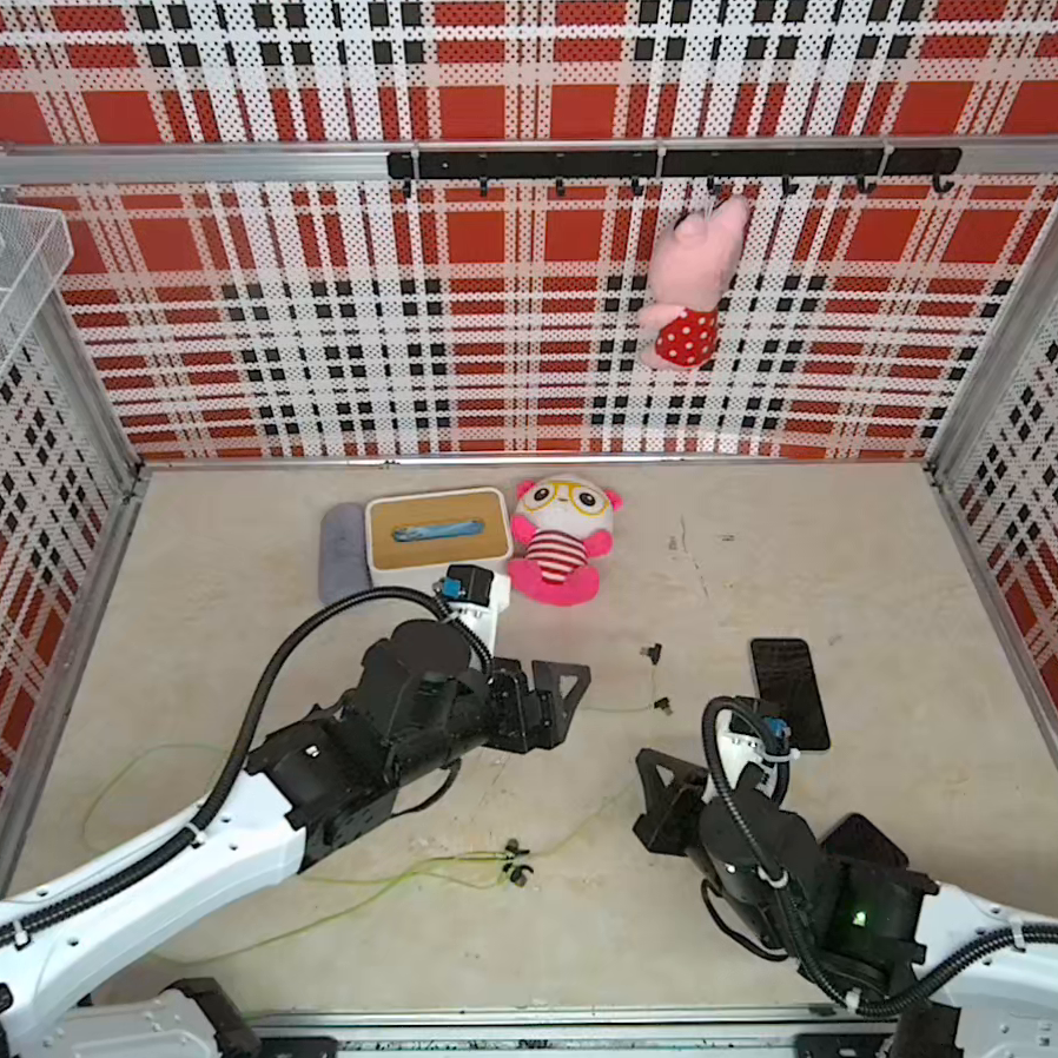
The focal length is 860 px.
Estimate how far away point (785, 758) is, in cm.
68.2
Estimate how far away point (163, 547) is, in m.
1.151
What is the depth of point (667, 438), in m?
1.277
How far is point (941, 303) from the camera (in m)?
1.076
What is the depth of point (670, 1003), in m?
0.802
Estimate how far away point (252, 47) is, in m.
0.839
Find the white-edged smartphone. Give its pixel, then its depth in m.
(774, 660), 0.994 m
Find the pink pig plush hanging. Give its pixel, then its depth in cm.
(694, 256), 92.7 cm
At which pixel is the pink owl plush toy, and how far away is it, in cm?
(564, 523), 108.4 cm
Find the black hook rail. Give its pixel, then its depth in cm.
(476, 166), 90.1 cm
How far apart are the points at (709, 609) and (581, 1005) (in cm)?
48.5
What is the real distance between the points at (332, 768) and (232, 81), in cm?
69.7
